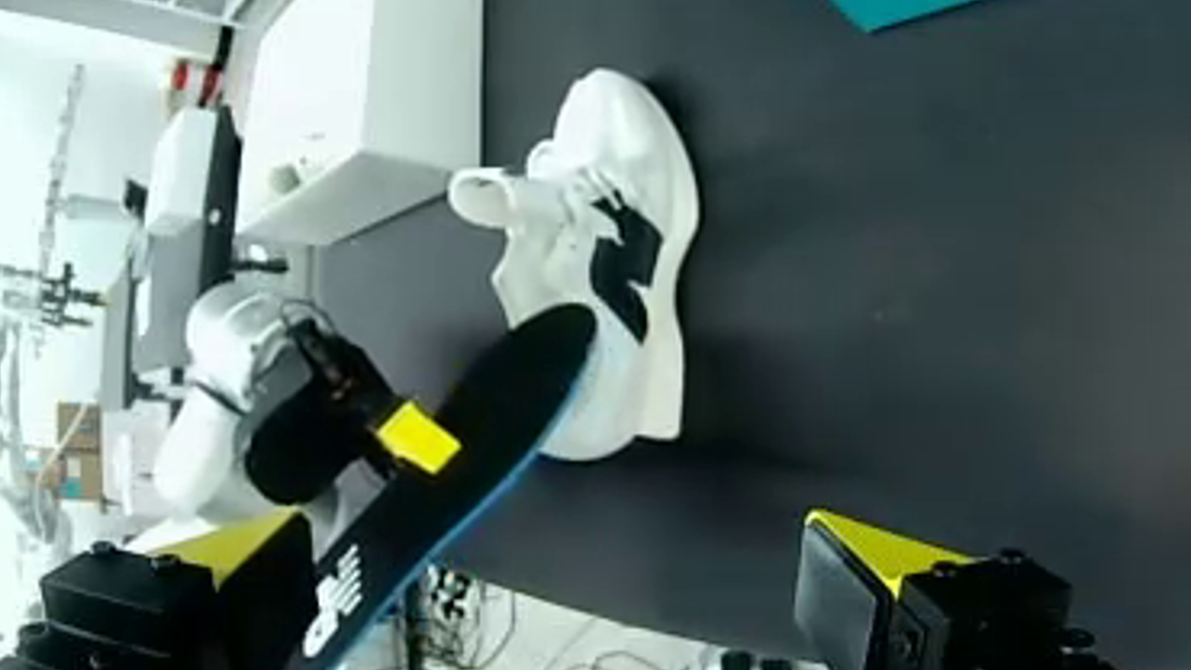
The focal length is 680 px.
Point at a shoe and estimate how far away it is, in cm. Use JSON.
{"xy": [603, 207], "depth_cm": 46.1}
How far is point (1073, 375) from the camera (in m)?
0.29
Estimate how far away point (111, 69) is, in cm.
421.0
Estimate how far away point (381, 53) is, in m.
0.61
